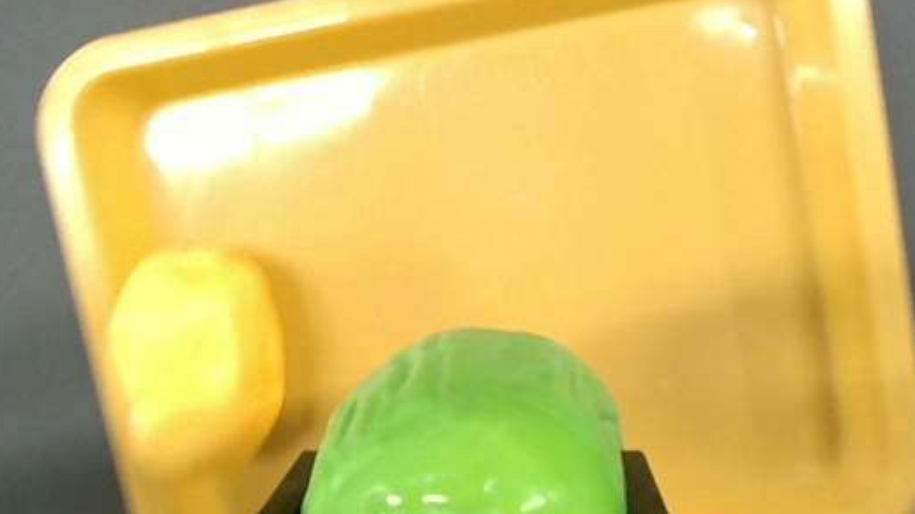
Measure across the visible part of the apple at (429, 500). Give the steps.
Physical span ≈ 6.2 cm
Opposite edges: (304, 500), (626, 500)
Apparent span = 626 − 304 = 322 px
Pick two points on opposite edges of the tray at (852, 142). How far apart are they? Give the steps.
Physical span ≈ 34.1 cm
Opposite edges: (85, 338), (898, 219)
Apparent span = √((898 − 85)² + (338 − 219)²) = 822 px
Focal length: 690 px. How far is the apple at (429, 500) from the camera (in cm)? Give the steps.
Depth = focal length × physical span / apparent span = 690 × 6.2 / 322 = 13.3 cm
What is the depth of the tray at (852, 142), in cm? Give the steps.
Depth = focal length × physical span / apparent span = 690 × 34.1 / 822 = 28.6 cm
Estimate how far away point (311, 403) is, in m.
0.316
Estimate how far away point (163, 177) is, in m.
0.310
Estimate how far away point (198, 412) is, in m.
0.270
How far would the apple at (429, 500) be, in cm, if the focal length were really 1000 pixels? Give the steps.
Depth = focal length × physical span / apparent span = 1000 × 6.2 / 322 = 19.3 cm
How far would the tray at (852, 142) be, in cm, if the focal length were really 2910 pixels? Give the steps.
Depth = focal length × physical span / apparent span = 2910 × 34.1 / 822 = 120.7 cm
